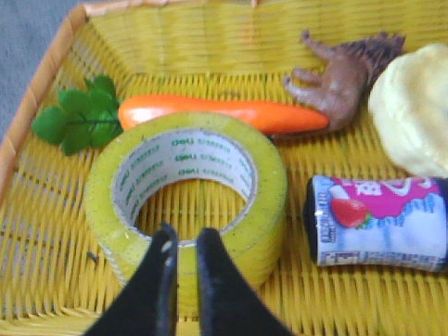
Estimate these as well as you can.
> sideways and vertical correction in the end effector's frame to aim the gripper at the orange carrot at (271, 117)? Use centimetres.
6.2 centimetres right; 2.3 centimetres down
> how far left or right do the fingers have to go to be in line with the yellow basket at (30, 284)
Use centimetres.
8.1 centimetres left
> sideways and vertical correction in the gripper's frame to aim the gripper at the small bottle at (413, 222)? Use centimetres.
11.3 centimetres right; 4.4 centimetres down
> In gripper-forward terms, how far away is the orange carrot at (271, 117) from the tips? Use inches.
7.4 inches
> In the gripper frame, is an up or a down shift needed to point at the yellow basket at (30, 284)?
down
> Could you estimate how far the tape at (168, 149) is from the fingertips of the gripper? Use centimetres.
17.1 centimetres
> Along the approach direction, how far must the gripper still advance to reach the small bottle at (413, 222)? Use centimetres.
9.2 centimetres
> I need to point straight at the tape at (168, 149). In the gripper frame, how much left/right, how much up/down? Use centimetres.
0.6 centimetres left; 3.7 centimetres down
